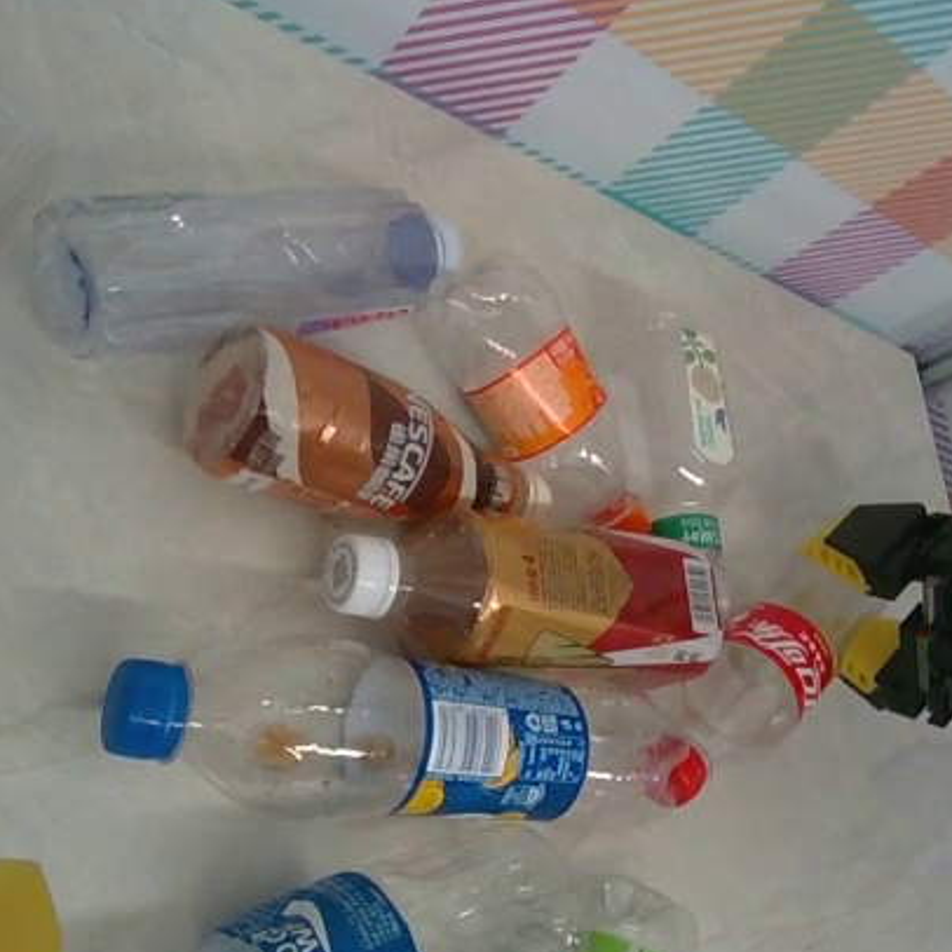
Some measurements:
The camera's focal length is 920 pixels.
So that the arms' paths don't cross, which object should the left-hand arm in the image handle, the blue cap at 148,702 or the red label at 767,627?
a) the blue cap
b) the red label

a

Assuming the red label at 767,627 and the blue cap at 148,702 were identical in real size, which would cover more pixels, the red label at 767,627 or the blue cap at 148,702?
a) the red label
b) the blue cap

b

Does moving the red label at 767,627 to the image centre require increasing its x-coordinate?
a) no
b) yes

a

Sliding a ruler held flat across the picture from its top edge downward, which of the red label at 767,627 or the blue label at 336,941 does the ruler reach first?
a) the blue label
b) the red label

b

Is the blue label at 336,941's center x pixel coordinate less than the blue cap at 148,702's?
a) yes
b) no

b

